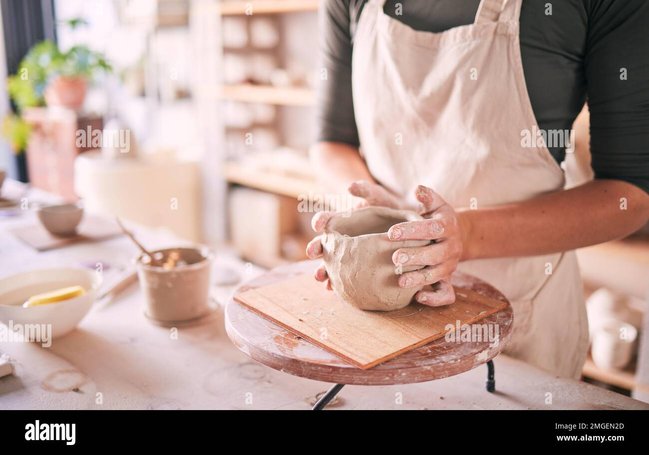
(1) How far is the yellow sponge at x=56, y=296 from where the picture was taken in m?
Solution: 0.892
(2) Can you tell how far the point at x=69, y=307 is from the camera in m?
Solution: 0.872
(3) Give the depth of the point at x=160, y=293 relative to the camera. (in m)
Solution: 0.917
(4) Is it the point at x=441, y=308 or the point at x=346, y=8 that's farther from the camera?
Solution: point at x=346, y=8
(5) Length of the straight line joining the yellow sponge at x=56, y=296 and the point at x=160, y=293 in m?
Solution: 0.113
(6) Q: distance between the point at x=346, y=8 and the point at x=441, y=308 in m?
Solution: 0.467
